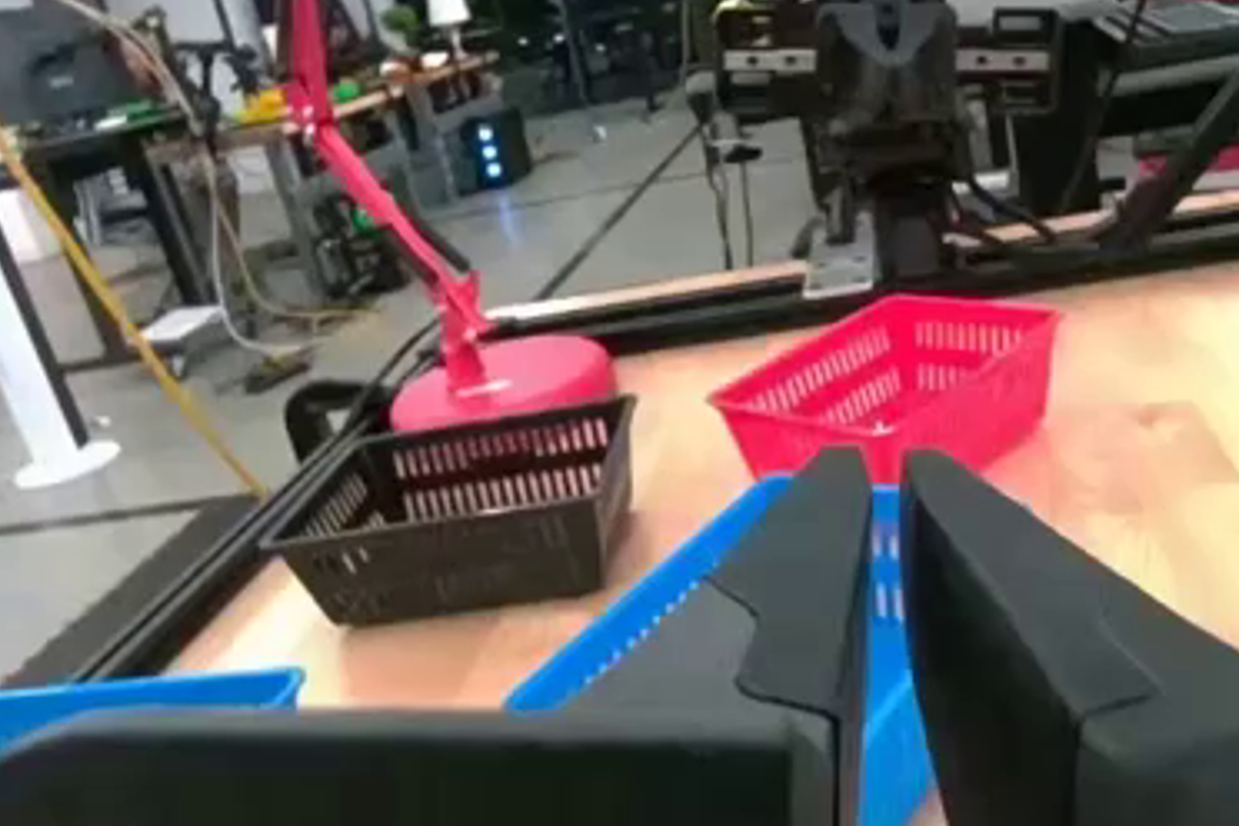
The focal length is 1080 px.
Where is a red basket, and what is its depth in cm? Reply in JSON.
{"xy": [904, 371], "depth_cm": 61.7}
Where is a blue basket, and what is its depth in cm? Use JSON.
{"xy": [894, 747], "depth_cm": 30.7}
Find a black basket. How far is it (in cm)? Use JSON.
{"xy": [457, 521], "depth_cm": 45.9}
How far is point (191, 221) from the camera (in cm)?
410.3
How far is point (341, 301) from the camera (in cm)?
455.0
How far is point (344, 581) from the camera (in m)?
0.471
